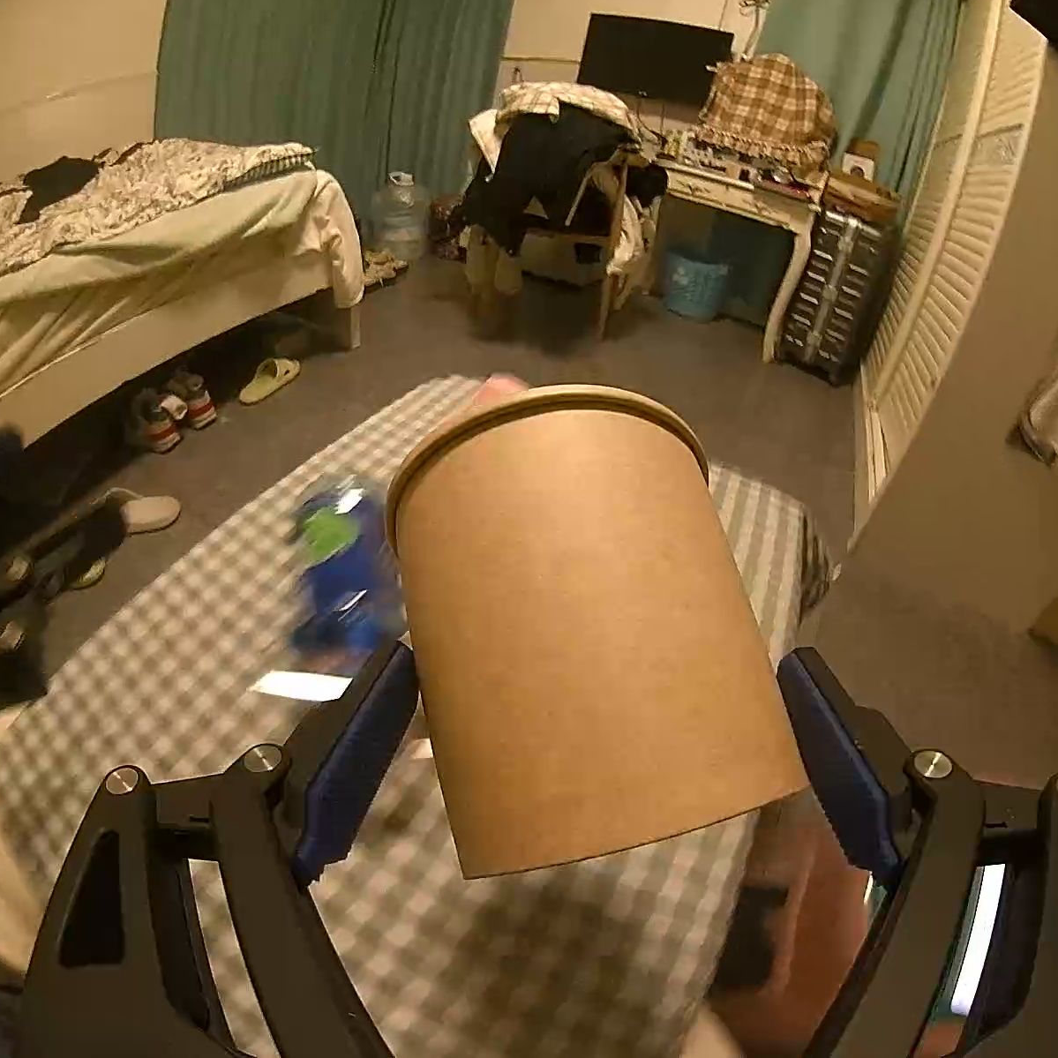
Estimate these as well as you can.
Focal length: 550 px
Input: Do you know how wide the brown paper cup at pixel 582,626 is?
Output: 6.7 cm
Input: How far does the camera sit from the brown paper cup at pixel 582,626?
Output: 8.8 cm
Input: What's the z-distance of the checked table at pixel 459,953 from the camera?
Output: 16.6 cm
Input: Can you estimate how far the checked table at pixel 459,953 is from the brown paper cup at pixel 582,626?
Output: 19.6 cm
